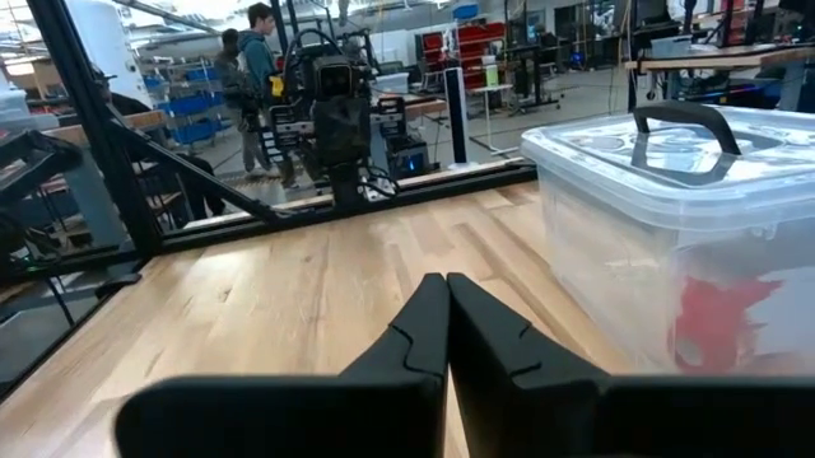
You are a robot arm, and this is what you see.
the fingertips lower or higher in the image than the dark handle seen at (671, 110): lower
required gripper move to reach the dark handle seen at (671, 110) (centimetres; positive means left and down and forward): [-19.3, -3.0, 23.2]
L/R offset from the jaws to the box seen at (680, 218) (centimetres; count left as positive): -13.6
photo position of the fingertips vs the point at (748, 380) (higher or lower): higher
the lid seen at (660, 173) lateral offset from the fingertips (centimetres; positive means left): -14.8
